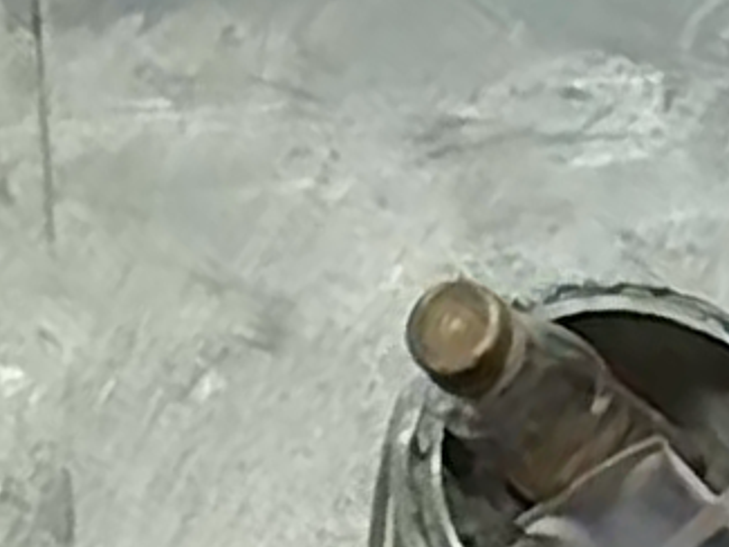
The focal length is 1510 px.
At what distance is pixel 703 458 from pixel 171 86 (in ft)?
1.25

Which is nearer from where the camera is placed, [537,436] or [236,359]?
[537,436]

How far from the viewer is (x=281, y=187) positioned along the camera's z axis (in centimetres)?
79.2

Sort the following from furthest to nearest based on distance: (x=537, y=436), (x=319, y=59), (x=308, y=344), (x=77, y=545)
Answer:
(x=319, y=59) → (x=308, y=344) → (x=77, y=545) → (x=537, y=436)

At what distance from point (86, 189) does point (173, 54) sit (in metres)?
0.11

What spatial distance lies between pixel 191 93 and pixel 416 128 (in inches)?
4.95

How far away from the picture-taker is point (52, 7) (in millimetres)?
876

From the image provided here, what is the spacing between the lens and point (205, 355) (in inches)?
28.53

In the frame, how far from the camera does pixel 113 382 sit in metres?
0.71

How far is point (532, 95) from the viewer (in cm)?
83.6

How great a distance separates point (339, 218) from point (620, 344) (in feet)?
0.71

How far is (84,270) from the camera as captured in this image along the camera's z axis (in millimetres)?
758

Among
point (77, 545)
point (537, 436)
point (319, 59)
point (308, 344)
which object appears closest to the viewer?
point (537, 436)

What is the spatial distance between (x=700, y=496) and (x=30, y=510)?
0.30m

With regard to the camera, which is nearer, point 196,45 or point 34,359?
point 34,359

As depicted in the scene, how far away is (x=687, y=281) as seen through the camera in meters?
0.75

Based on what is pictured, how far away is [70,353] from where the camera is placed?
723 mm

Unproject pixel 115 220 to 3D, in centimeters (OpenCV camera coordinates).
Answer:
(-12.8, -2.7, 77.9)

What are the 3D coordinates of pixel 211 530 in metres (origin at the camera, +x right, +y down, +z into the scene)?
(-0.067, 0.113, 0.664)

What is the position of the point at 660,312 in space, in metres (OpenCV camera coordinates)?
(0.109, 0.014, 0.552)

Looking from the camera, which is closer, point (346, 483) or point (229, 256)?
point (346, 483)

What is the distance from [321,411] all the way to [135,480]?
91 mm

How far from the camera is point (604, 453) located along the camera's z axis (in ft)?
1.70
